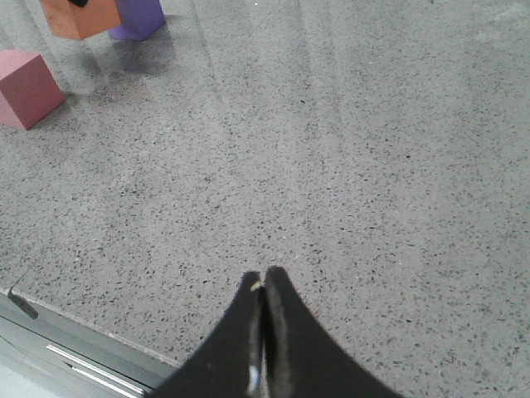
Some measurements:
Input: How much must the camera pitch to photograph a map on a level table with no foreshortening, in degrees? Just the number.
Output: 44
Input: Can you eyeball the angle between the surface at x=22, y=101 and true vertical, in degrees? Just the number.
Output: 3
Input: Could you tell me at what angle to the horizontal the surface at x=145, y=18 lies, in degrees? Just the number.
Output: 86
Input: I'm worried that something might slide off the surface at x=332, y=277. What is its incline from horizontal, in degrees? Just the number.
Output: 0
